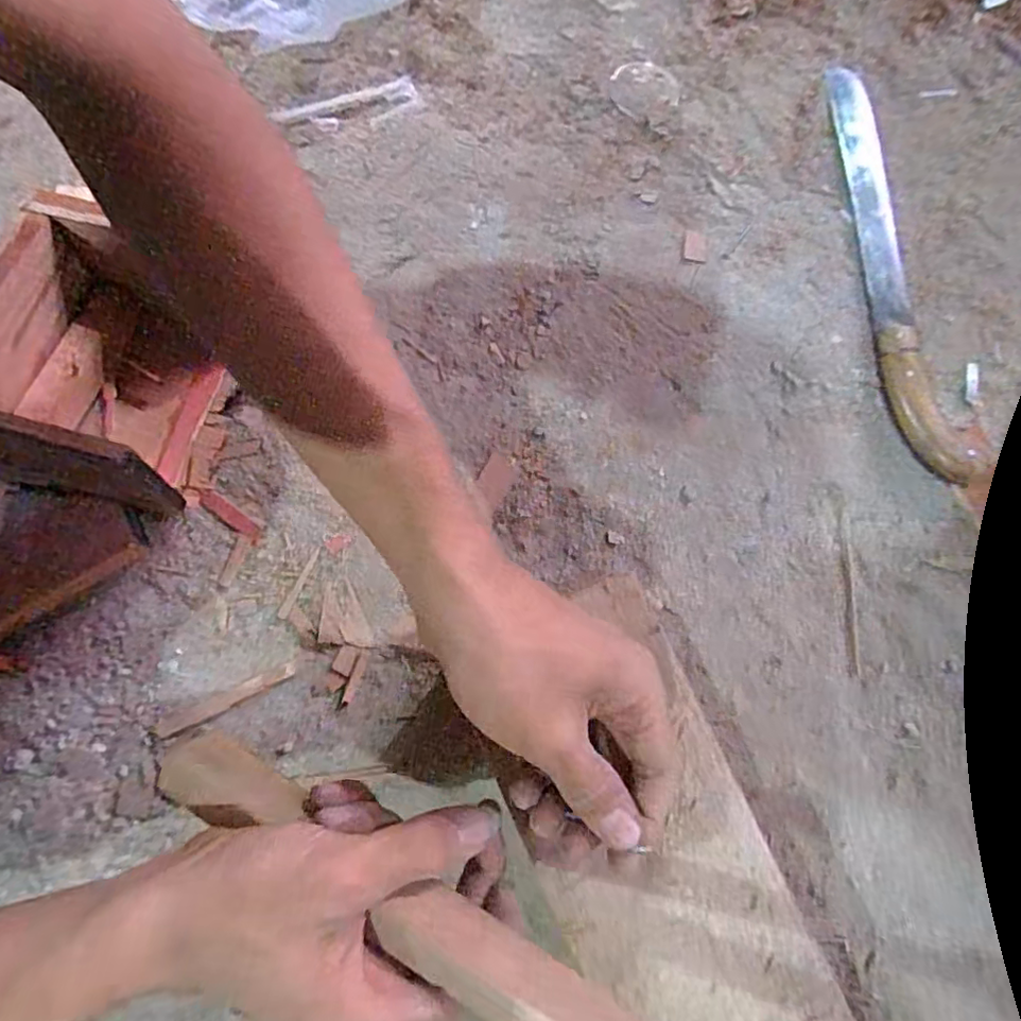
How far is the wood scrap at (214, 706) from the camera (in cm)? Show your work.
Edge pixels: (152, 733), (295, 669)
Real span ≈ 9.6 cm
Apparent span = sqrt((295 - 152)^2 + (733 - 669)^2) = 157 px
Focal length ≈ 600 px
Depth = focal length * real span / apparent span = 600 * 9.6 / 157 = 36.7 cm
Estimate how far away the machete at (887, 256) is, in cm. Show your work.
Edge pixels: (823, 76), (966, 488)
Real span ≈ 31.2 cm
Apparent span = sqrt((966 - 823)^2 + (488 - 76)^2) = 436 px
Depth = focal length * real span / apparent span = 600 * 31.2 / 436 = 42.9 cm
